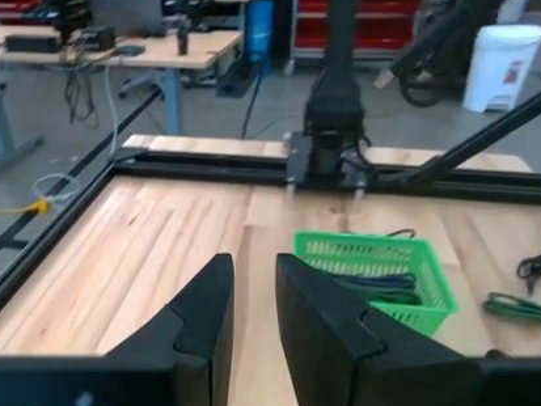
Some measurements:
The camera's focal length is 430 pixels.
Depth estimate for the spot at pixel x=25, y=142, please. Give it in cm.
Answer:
276.1 cm
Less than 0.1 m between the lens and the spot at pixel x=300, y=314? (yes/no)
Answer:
yes
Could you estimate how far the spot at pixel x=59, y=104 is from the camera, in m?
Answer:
3.551 m
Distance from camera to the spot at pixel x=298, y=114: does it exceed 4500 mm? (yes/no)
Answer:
no
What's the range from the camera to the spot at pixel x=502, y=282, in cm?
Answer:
53.3 cm
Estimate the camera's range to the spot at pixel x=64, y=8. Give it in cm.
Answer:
191.5 cm
